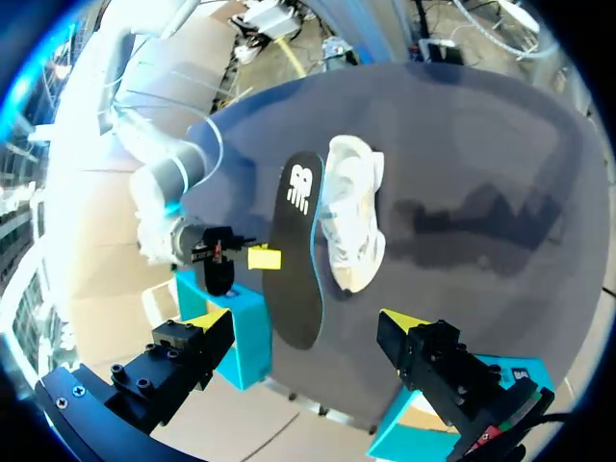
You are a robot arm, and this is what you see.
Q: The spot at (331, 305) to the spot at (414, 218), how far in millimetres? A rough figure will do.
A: Around 265 millimetres.
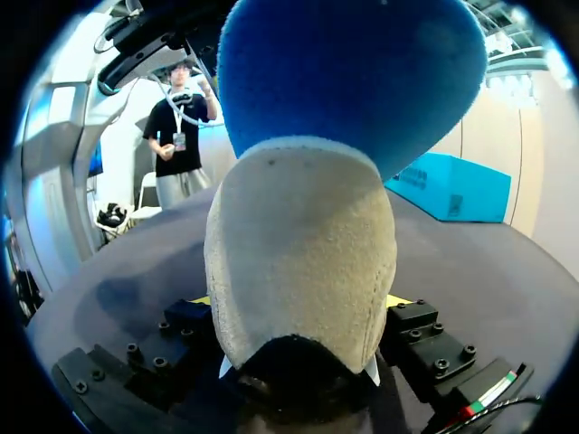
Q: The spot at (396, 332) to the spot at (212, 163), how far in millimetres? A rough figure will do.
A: Around 2199 millimetres.
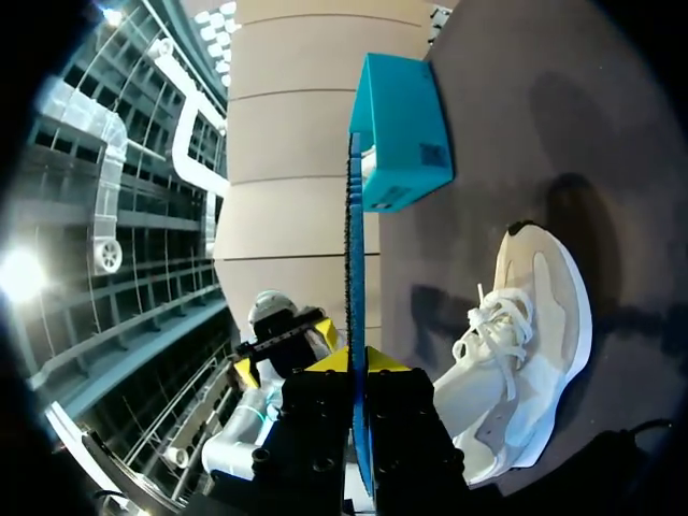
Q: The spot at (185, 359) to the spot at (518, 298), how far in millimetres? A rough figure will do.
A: Around 7252 millimetres.
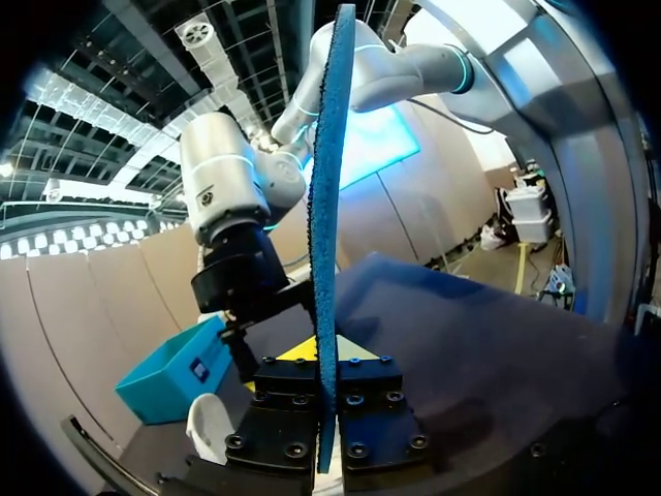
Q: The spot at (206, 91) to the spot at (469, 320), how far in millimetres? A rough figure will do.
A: Around 4946 millimetres.
